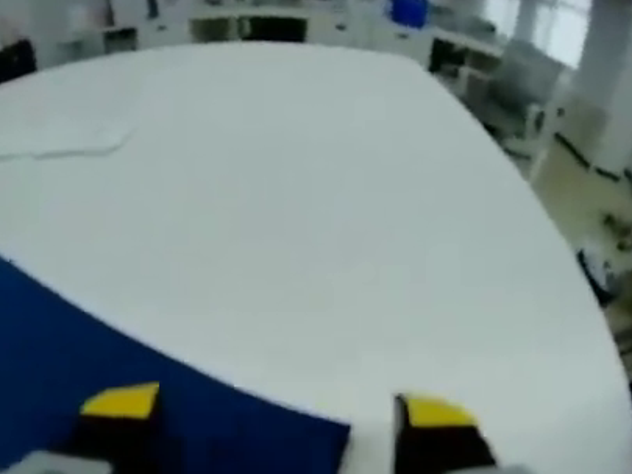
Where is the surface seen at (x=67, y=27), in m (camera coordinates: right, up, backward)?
(-2.037, 1.851, -1.758)

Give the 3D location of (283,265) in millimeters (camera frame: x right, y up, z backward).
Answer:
(-20, -18, -196)

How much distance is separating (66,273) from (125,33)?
2.995 m

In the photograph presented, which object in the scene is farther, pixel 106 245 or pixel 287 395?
pixel 106 245

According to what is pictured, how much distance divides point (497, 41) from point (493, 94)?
2990mm

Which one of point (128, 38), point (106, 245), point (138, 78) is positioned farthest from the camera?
point (128, 38)

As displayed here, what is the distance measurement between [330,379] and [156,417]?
0.086 metres

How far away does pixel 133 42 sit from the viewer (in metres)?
2.163

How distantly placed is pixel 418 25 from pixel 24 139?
7.679ft

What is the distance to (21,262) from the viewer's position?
0.168 metres

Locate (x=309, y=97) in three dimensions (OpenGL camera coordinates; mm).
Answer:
(-5, 193, -425)

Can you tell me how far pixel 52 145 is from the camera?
298 mm

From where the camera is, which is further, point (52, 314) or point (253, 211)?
point (253, 211)

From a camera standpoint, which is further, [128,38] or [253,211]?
[128,38]

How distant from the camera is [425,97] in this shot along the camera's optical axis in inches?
19.32

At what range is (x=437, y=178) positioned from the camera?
0.958 ft

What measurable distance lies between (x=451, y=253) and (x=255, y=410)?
0.543 feet

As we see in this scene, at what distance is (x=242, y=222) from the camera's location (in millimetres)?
222

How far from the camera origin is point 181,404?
0.125 metres

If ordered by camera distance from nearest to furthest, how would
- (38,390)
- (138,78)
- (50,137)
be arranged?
(38,390) → (50,137) → (138,78)

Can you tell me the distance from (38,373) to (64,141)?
31.7 centimetres

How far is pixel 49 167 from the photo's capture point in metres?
0.264

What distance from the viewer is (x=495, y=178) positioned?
311mm
